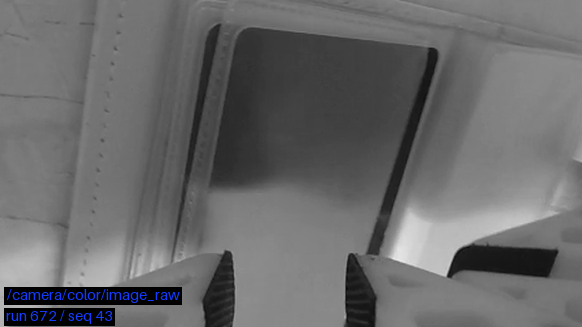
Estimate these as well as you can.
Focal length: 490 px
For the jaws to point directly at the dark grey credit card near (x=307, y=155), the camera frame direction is up.
